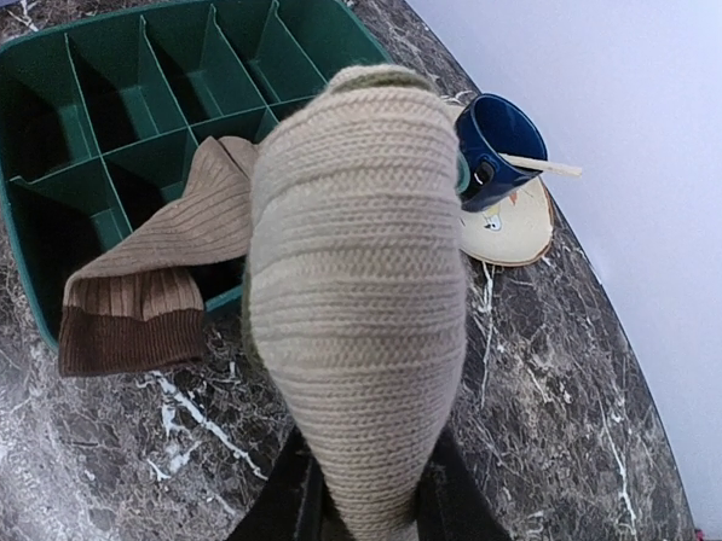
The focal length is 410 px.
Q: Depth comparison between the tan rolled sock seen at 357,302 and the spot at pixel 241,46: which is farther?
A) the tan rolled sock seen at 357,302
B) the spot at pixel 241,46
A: B)
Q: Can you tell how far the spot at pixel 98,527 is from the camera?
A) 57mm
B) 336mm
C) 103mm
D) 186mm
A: D)
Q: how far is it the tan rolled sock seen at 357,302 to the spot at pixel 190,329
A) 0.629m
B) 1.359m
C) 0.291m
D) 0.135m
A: D)
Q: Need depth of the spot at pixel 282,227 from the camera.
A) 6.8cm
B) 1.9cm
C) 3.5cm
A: A)
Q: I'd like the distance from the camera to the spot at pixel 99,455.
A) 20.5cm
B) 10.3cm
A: A)
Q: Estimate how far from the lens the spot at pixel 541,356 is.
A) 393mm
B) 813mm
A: A)
